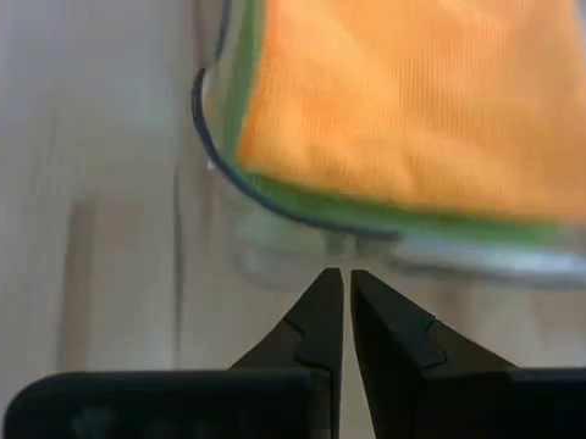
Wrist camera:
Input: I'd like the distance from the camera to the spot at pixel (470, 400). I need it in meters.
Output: 0.043 meters.
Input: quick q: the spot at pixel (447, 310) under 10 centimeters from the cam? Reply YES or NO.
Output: NO.
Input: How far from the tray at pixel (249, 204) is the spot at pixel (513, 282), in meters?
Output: 0.143 meters.
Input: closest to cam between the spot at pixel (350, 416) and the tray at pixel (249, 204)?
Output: The spot at pixel (350, 416).
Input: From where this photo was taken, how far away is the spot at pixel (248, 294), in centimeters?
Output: 17.8 centimeters.
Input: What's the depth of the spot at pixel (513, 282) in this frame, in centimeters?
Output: 20.2 centimeters.
